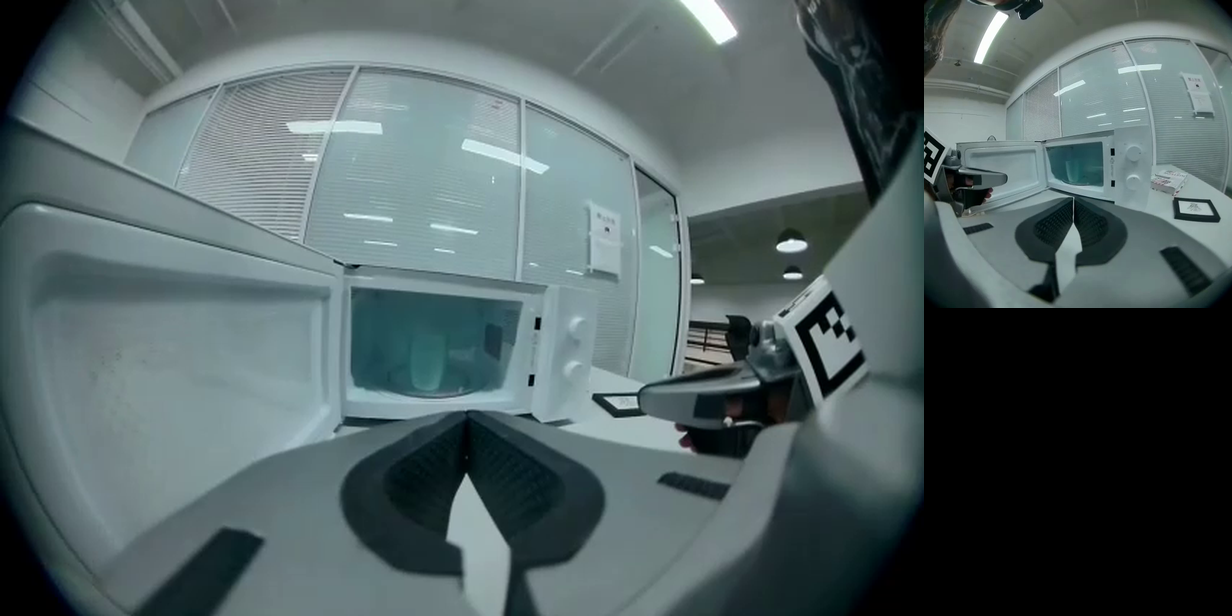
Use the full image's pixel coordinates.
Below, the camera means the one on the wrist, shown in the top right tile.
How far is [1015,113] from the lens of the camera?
1.891 meters

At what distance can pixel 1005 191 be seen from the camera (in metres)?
0.276

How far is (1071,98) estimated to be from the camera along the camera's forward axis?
110.9 centimetres

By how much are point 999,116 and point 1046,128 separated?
221.1cm

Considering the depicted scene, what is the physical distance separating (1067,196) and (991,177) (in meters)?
0.303

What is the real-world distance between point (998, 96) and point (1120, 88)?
3.275 m

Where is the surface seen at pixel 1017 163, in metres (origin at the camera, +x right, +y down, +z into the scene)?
(-0.248, 0.039, 0.328)

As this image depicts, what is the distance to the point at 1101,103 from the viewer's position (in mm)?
926

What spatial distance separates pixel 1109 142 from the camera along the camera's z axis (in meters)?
0.275

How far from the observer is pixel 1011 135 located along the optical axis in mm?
2052

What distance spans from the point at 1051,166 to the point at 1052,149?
0.091m

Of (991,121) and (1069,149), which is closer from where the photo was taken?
(1069,149)

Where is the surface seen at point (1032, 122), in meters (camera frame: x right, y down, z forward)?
(-0.853, -0.610, 1.542)

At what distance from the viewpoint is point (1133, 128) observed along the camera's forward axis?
0.209 m

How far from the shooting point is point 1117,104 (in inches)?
33.45

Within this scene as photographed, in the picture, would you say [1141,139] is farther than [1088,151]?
No

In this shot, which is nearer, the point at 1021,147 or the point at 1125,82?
the point at 1021,147
